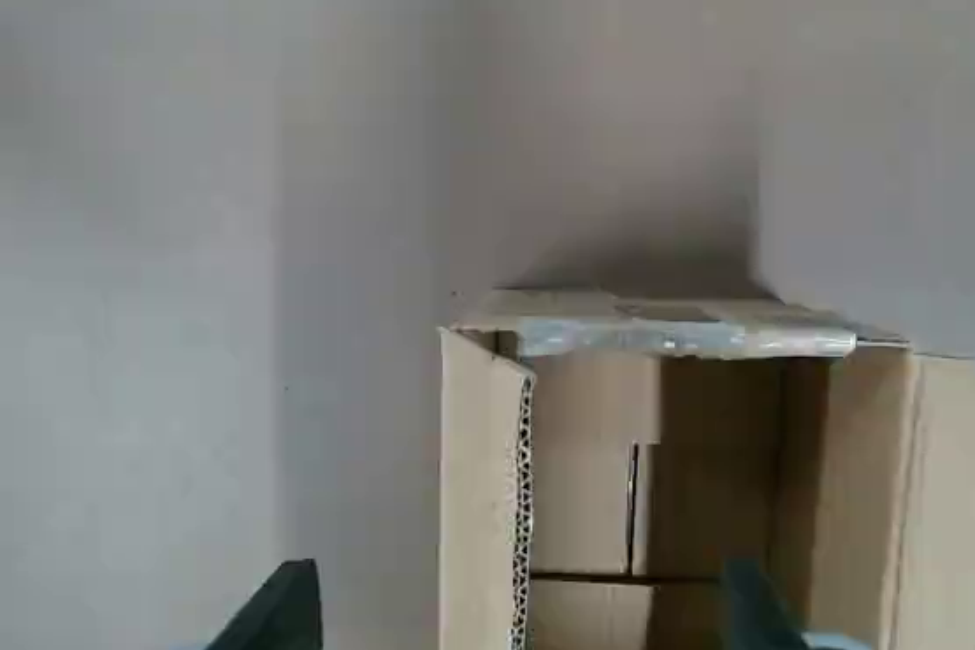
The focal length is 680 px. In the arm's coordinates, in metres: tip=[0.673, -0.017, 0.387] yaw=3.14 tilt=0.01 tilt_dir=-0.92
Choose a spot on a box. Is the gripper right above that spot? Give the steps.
Box: at (935, 520)
Going straight down, the gripper lands at: (557, 338)
Error right in the image: about 0.190 m
Error up in the image: about -0.065 m
Image right, in the arm's axes = (cos(yaw), sin(yaw)) = (cos(3.14), sin(3.14)) = (-1.000, 0.002)
Image up, in the arm's axes = (-sin(yaw), cos(yaw)) = (-0.002, -1.000)
Move = error right * image right + error up * image up = 0.190 * (-1.000, 0.002) + (-0.065) * (-0.002, -1.000) = (-0.190, 0.065) m
Goal = tip + move = (0.673, -0.017) + (-0.190, 0.065) = (0.483, 0.048) m
Length of the move = sqrt((-0.190)^2 + 0.065^2) = 0.201 m
Lined up (within 0.02 m)? 0.201 >= 0.02, so no
